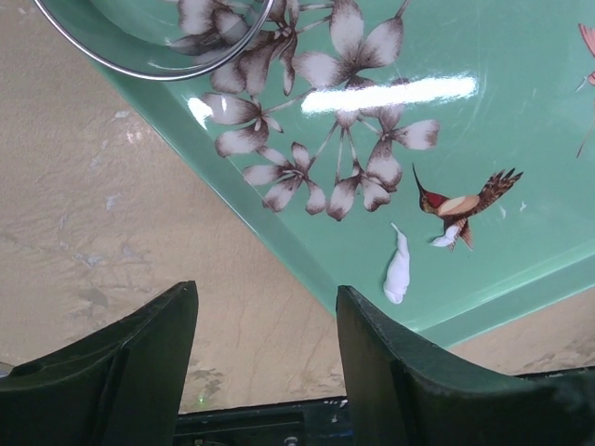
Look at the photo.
In the real scene, the surface at [24, 135] and the surface at [153, 69] are separated by 85 mm, point to point.
The distance from the camera to the surface at [1, 338] minus the distance to the surface at [24, 135] comes out to 84 mm.
Between the surface at [112, 365] and the surface at [111, 72], the object deeper in the scene is the surface at [111, 72].
As far as I can tell, the surface at [153, 69] is 152 mm from the camera.
Of the two, the surface at [217, 362] and the surface at [462, 402], the one nearest the camera is the surface at [462, 402].
A string stretched from the surface at [111, 72] to the surface at [462, 402] would measure 161 mm.
